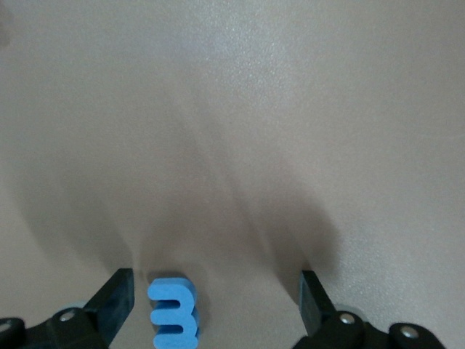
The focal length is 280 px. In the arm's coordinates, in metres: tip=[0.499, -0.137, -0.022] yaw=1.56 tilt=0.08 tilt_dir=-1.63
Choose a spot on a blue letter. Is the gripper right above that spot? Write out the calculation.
Blue letter: at (174, 318)
Spot straight below the gripper: (217, 284)
Gap right in the picture ≈ -0.020 m
Gap up in the picture ≈ -0.009 m
Picture right, in the arm's axes = (cos(yaw), sin(yaw)) = (cos(1.56), sin(1.56)) = (0.011, 1.000)
Picture up, in the arm's axes = (-sin(yaw), cos(yaw)) = (-1.000, 0.011)
Move = gap right × picture right + gap up × picture up = -0.020 × (0.011, 1.000) + (-0.009) × (-1.000, 0.011) = (0.009, -0.020) m
Goal = tip + move = (0.499, -0.137) + (0.009, -0.020) = (0.508, -0.157) m
Distance to move = √(0.009² + (-0.020)²) = 0.022 m
Lined up (within 0.02 m)? 0.022 ≥ 0.02, so no
